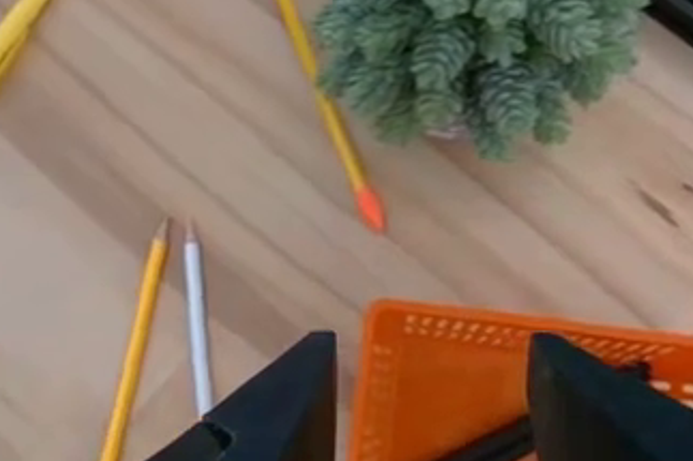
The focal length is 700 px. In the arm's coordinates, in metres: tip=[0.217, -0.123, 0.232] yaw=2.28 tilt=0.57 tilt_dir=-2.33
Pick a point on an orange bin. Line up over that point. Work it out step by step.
Orange bin: at (445, 354)
Where the gripper would land: (428, 380)
Error right in the image ≈ 0.008 m
Error up in the image ≈ 0.013 m
Image right, in the arm's axes = (cos(yaw), sin(yaw)) = (cos(2.28), sin(2.28)) = (-0.651, 0.759)
Image up, in the arm's axes = (-sin(yaw), cos(yaw)) = (-0.759, -0.651)
Move = error right × image right + error up × image up = 0.008 × (-0.651, 0.759) + 0.013 × (-0.759, -0.651) = (-0.015, -0.002) m
New position = tip + move = (0.217, -0.123) + (-0.015, -0.002) = (0.202, -0.125) m
Length of the move = √((-0.015)² + (-0.002)²) = 0.015 m
Already lined up (within 0.02 m)? 0.015 < 0.02, so yes
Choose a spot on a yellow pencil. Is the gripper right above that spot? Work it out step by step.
Yellow pencil: at (367, 202)
Where the gripper would land: (428, 380)
Error right in the image ≈ -0.029 m
Error up in the image ≈ 0.089 m
Image right, in the arm's axes = (cos(yaw), sin(yaw)) = (cos(2.28), sin(2.28)) = (-0.651, 0.759)
Image up, in the arm's axes = (-sin(yaw), cos(yaw)) = (-0.759, -0.651)
Move = error right × image right + error up × image up = -0.029 × (-0.651, 0.759) + 0.089 × (-0.759, -0.651) = (-0.049, -0.080) m
New position = tip + move = (0.217, -0.123) + (-0.049, -0.080) = (0.168, -0.203) m
Length of the move = √((-0.049)² + (-0.080)²) = 0.094 m
Lined up (within 0.02 m)? 0.094 ≥ 0.02, so no
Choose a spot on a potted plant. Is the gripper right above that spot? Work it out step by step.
Potted plant: at (477, 20)
Where the gripper would land: (428, 380)
Error right in the image ≈ 0.019 m
Error up in the image ≈ 0.129 m
Image right, in the arm's axes = (cos(yaw), sin(yaw)) = (cos(2.28), sin(2.28)) = (-0.651, 0.759)
Image up, in the arm's axes = (-sin(yaw), cos(yaw)) = (-0.759, -0.651)
Move = error right × image right + error up × image up = 0.019 × (-0.651, 0.759) + 0.129 × (-0.759, -0.651) = (-0.110, -0.070) m
New position = tip + move = (0.217, -0.123) + (-0.110, -0.070) = (0.107, -0.193) m
Length of the move = √((-0.110)² + (-0.070)²) = 0.130 m
Lined up (within 0.02 m)? 0.130 ≥ 0.02, so no
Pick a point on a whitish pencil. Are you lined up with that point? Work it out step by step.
Whitish pencil: at (192, 239)
Where the gripper would land: (428, 380)
Error right in the image ≈ -0.121 m
Error up in the image ≈ 0.071 m
Image right, in the arm's axes = (cos(yaw), sin(yaw)) = (cos(2.28), sin(2.28)) = (-0.651, 0.759)
Image up, in the arm's axes = (-sin(yaw), cos(yaw)) = (-0.759, -0.651)
Move = error right × image right + error up × image up = -0.121 × (-0.651, 0.759) + 0.071 × (-0.759, -0.651) = (0.025, -0.138) m
New position = tip + move = (0.217, -0.123) + (0.025, -0.138) = (0.242, -0.261) m
Length of the move = √(0.025² + (-0.138)²) = 0.140 m
Lined up (within 0.02 m)? 0.140 ≥ 0.02, so no
